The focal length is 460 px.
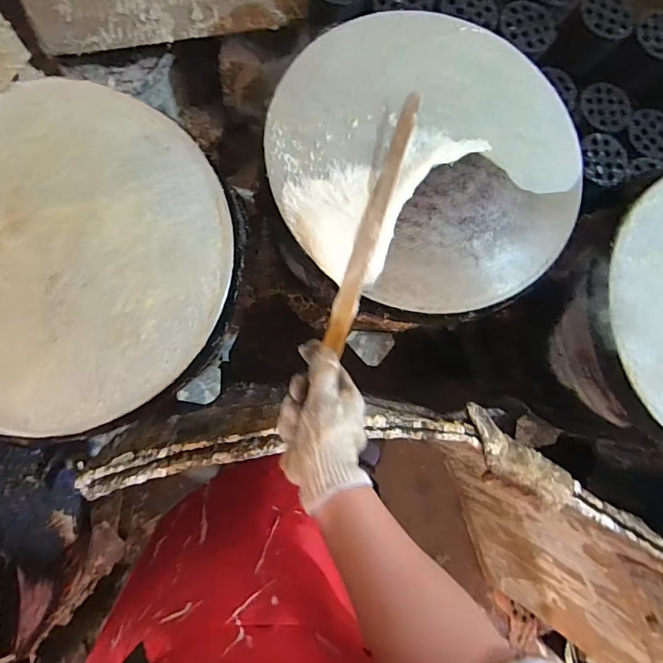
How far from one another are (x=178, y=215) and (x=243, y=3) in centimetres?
68.9

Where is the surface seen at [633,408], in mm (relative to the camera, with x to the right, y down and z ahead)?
(362, 90, 585)

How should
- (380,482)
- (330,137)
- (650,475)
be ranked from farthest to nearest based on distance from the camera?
(380,482)
(650,475)
(330,137)

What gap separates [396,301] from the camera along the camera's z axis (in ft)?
1.71

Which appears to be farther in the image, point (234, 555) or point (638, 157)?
point (638, 157)

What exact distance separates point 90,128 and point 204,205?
0.523 ft

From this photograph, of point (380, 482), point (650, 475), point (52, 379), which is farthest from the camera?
point (380, 482)

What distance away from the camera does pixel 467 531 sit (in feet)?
4.66

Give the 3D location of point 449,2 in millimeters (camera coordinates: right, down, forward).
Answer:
(200, -562, 757)

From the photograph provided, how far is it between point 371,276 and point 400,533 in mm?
250

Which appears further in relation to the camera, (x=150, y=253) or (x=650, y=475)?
(x=650, y=475)

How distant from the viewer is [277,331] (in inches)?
52.21

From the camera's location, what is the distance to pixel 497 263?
544 millimetres

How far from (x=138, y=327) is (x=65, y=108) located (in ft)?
0.88

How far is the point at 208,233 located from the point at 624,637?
1011 mm

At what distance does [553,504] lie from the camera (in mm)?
611

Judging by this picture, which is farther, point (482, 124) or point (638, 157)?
point (638, 157)

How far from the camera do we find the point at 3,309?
18.24 inches

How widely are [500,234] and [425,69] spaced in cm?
22.1

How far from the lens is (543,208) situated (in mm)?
560

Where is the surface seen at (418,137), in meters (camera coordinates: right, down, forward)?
(0.103, -0.232, 0.540)

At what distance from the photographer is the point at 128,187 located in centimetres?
48.5

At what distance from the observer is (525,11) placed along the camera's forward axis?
0.79 meters
